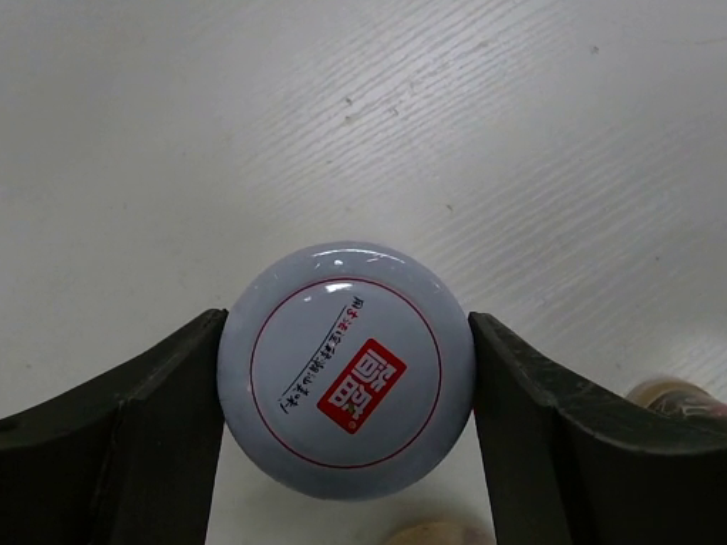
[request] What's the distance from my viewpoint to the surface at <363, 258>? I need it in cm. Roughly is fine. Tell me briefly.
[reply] I'd estimate 13 centimeters.
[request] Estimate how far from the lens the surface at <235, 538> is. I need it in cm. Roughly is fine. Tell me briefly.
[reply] Roughly 22 centimeters.
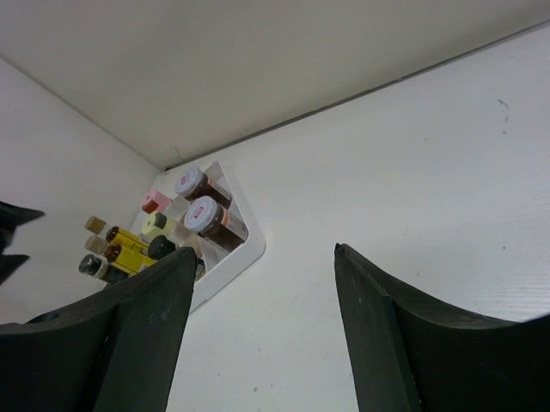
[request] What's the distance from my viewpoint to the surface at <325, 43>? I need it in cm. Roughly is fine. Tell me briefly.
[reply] I'd estimate 56 centimeters.
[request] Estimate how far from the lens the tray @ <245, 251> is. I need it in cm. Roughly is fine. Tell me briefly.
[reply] Roughly 52 centimeters.
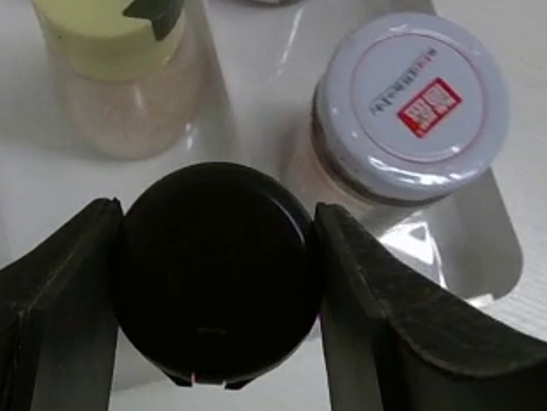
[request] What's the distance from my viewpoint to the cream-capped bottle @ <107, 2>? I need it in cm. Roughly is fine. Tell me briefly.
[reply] I'd estimate 19 centimeters.
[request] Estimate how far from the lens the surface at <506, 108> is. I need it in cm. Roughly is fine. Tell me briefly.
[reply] Roughly 22 centimeters.
